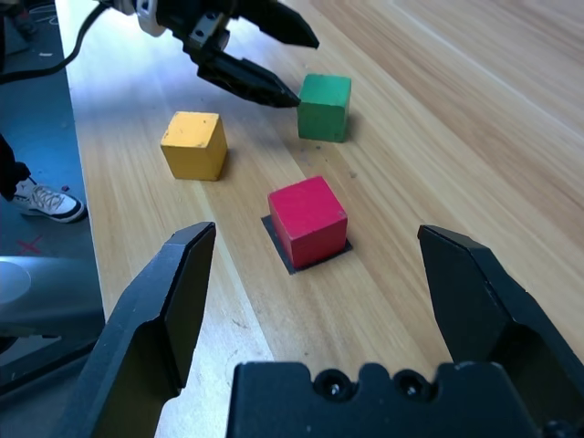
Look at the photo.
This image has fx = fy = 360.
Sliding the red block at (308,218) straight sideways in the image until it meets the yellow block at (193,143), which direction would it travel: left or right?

left

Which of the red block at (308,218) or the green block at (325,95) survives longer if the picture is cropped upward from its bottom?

the green block

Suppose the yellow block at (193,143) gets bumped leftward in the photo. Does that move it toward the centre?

no

